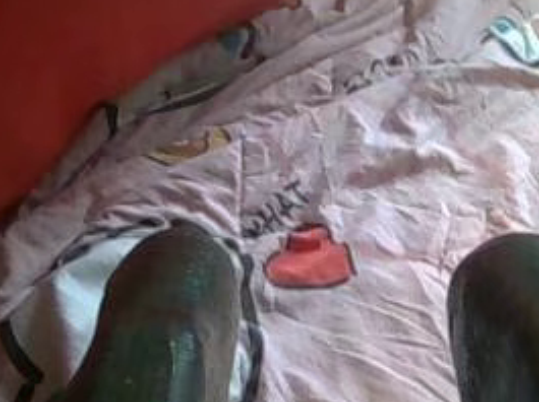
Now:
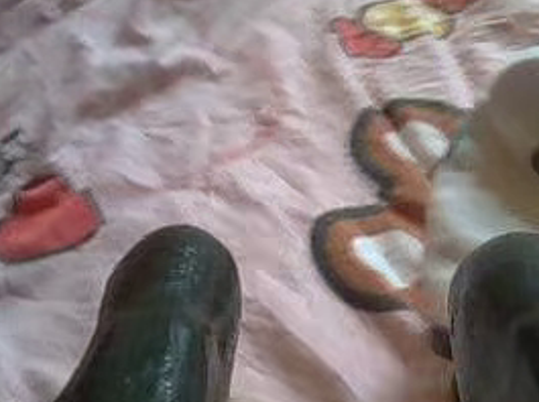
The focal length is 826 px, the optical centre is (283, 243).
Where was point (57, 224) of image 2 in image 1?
[320, 265]
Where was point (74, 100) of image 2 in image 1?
[346, 168]
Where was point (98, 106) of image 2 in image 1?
[362, 177]
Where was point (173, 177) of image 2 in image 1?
[414, 251]
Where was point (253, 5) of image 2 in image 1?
[497, 118]
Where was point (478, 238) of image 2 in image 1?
out of view
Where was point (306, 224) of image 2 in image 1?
hidden
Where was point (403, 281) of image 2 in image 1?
out of view
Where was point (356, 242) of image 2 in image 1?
out of view
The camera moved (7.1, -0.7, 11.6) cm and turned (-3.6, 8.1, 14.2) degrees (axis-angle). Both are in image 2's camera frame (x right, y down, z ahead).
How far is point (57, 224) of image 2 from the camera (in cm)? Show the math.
Same point in image 1: (320, 265)
Lens distortion: small
Corrected for the turn = (320, 265) rotated by (3.6, -8.1, -14.2) degrees = (202, 218)
Disparity in x = 202 − 57 = 145 px
Pixels from centre = 202 − 283 = -81 px
Depth = (focal length × move right − pixels from centre × move ahead) ÷ disparity = (826 × 7.1 − (-81) × 11.6) ÷ 145 = (5864.6 − (-939.6)) ÷ 145 = 6804.2 ÷ 145 = 46.9 cm
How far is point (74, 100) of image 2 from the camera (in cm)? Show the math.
Same point in image 1: (346, 168)
Lens distortion: small
Corrected for the turn = (346, 168) rotated by (3.6, -8.1, -14.2) degrees = (203, 117)
Disparity in x = 203 − 74 = 129 px
Pixels from centre = 203 − 283 = -80 px
Depth = (focal length × move right − pixels from centre × move ahead) ÷ disparity = (826 × 7.1 − (-80) × 11.6) ÷ 129 = (5864.6 − (-928)) ÷ 129 = 6792.6 ÷ 129 = 52.7 cm
